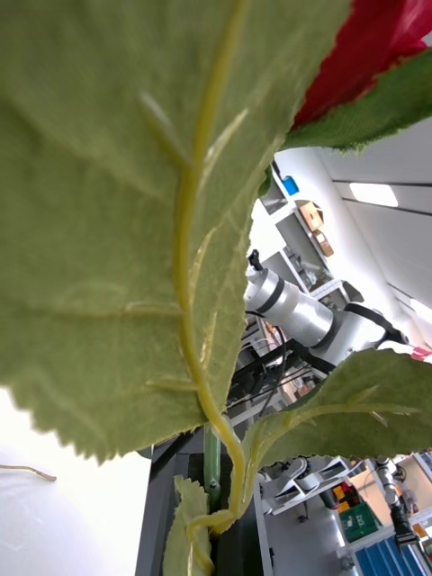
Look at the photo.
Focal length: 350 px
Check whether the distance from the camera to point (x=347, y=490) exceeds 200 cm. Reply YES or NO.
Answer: YES
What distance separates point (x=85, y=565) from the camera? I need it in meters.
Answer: 0.448
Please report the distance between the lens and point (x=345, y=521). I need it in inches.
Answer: 166.0
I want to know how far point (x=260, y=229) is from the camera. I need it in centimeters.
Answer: 318.6
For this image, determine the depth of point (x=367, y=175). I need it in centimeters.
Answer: 444.4
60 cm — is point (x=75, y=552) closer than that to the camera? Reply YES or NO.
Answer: YES
